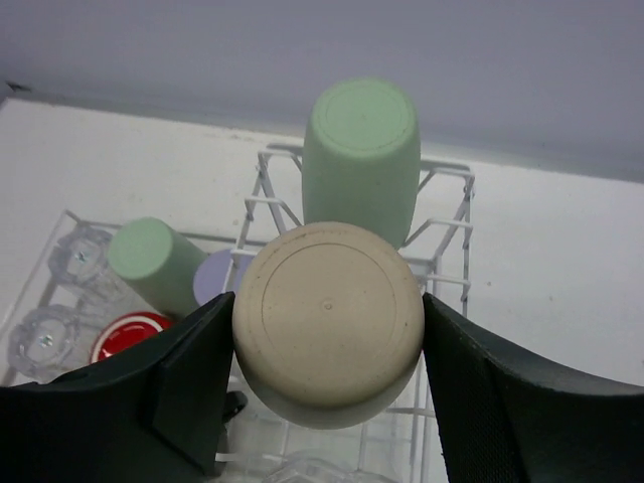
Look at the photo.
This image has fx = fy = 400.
From the camera, how far is pixel (370, 343)? I need it in centimeters. Number only. 11.4
camera to pixel (29, 55) distance pls
I need it in centimeters. Number only. 61.9
Which is more close to camera, pixel (187, 335) or pixel (144, 69)? pixel (187, 335)
